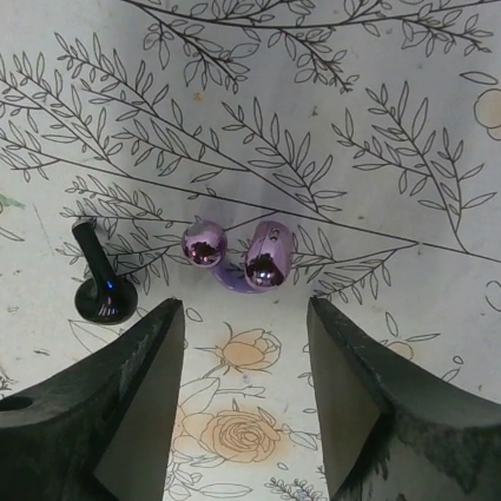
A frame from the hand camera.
From the wrist camera, does the black earbud at (105, 294) show up left or right of the gripper?
a) left b) right
a
how much further does the gripper need to advance to be level with the purple earbud at (203, 244)
0.009 m
What lateral offset do the fingertips have to make up to be aligned with the purple earbud at (203, 244)?
Left: 0.011 m
